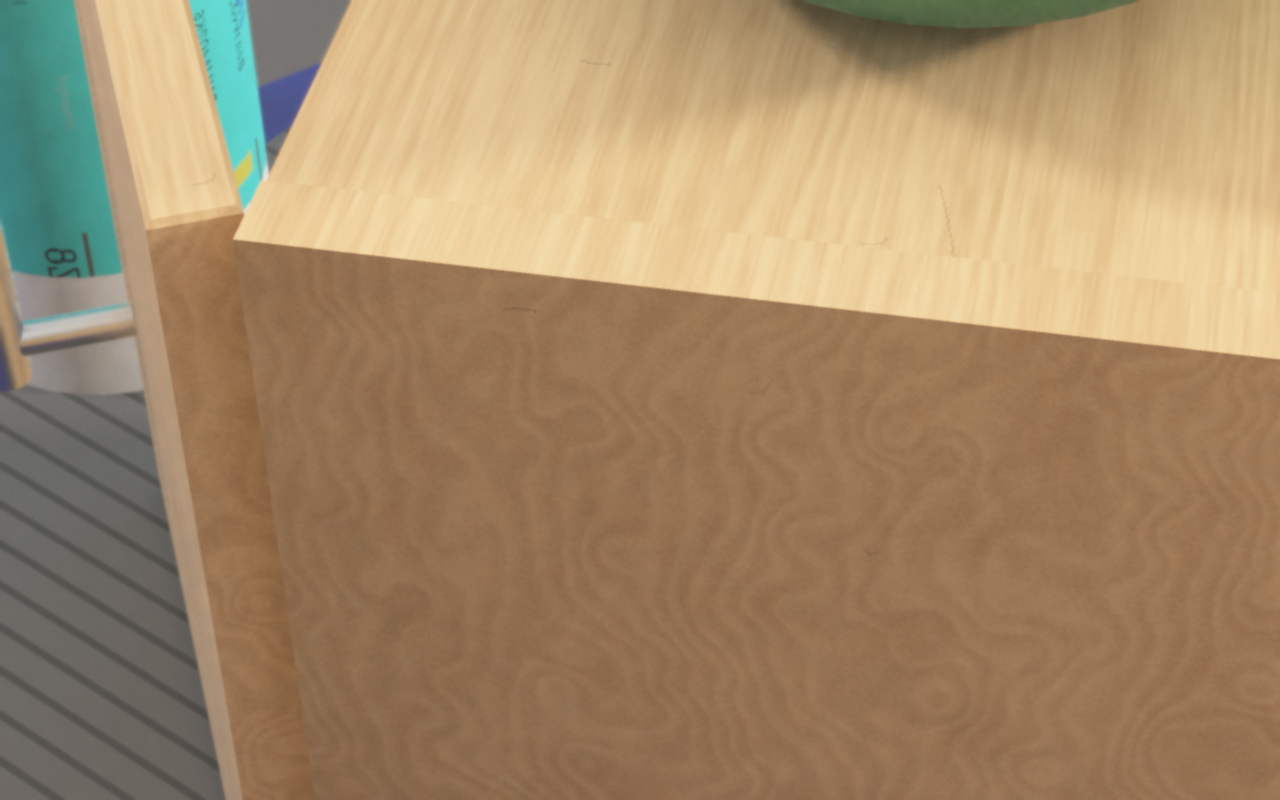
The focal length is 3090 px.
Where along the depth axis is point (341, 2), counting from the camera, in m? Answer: 2.346 m.
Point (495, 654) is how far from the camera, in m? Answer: 0.479 m.
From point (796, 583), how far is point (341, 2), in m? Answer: 1.935 m.
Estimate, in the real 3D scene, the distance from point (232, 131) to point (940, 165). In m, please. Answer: 0.374 m.
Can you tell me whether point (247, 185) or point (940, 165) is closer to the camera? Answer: Point (940, 165).
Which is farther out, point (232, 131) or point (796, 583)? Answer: Point (232, 131).
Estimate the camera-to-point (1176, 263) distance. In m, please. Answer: 0.424 m.
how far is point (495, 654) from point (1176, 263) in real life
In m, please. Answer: 0.125 m.
